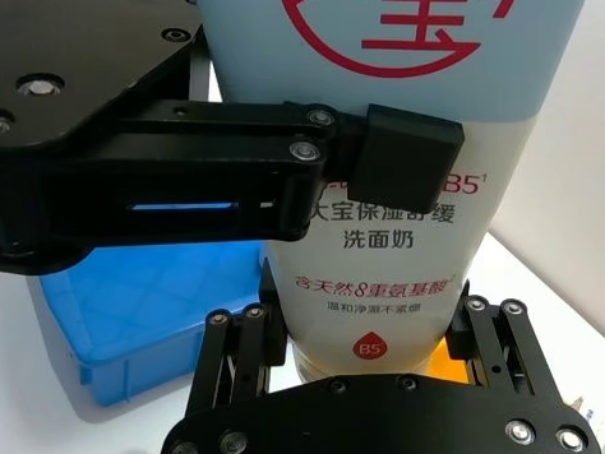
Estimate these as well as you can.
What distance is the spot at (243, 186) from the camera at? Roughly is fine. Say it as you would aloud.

eight centimetres

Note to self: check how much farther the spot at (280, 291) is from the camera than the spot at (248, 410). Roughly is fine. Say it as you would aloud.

three centimetres

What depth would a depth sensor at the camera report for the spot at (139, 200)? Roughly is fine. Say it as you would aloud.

eight centimetres

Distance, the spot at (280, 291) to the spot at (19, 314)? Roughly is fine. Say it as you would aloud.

thirty centimetres

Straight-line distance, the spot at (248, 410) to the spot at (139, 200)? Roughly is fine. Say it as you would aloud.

six centimetres

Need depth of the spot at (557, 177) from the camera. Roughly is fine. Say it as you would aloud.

forty-seven centimetres

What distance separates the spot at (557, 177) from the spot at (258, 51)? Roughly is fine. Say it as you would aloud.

forty-seven centimetres

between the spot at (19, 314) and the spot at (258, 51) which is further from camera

the spot at (19, 314)

